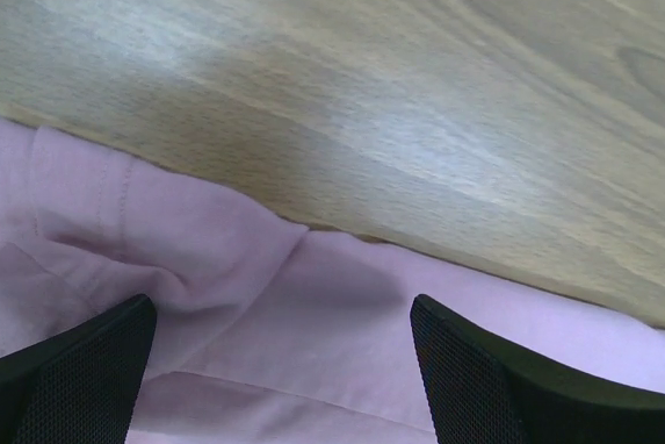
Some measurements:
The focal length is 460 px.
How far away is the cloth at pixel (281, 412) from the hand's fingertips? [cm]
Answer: 4.9 cm
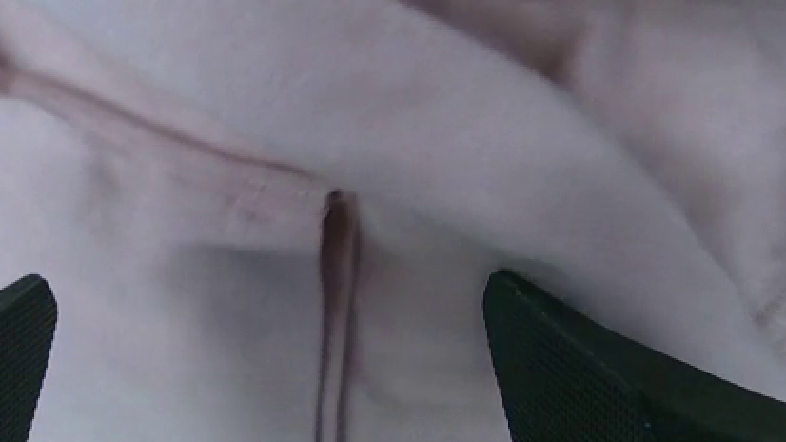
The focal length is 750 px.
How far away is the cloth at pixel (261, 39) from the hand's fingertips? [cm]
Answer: 5.0 cm
